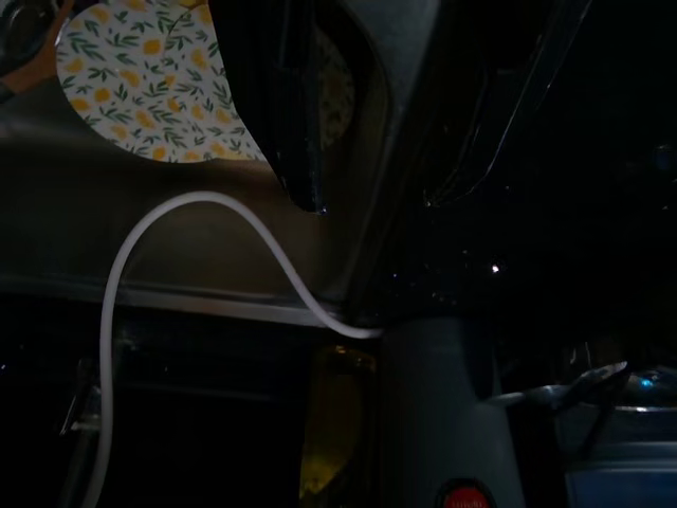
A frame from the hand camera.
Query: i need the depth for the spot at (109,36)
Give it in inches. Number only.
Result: 14.4
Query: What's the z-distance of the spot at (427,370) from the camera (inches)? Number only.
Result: 14.3
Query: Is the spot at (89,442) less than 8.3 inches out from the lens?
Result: no
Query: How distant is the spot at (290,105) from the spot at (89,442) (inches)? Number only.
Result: 18.3
